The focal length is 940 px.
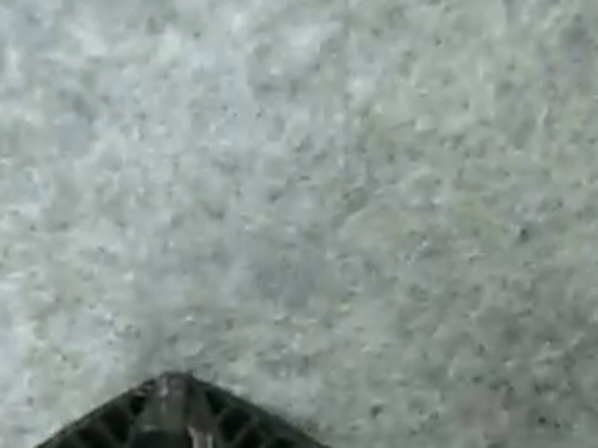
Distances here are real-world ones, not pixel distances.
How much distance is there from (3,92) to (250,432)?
0.161 feet

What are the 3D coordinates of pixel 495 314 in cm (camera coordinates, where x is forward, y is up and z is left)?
(11.7, -1.1, -2.4)

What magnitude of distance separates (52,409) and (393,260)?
4.6 centimetres

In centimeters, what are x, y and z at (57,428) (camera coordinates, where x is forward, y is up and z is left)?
(11.7, -2.6, 3.1)

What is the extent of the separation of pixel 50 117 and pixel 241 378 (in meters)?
0.039

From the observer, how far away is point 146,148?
0.108m

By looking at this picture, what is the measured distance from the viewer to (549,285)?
0.117 meters

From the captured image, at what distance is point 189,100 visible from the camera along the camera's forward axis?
10.7 cm

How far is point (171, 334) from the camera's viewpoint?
0.115 meters

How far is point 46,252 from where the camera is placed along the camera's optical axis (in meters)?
0.111

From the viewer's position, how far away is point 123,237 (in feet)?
0.364

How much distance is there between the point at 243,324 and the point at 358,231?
0.018m

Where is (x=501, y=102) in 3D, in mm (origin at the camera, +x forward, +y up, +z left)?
(110, 14, -23)

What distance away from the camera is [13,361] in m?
0.114

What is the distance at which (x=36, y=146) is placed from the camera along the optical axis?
107 millimetres

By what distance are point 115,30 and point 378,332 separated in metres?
0.048

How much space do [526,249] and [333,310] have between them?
2.4 cm

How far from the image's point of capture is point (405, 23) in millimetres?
107
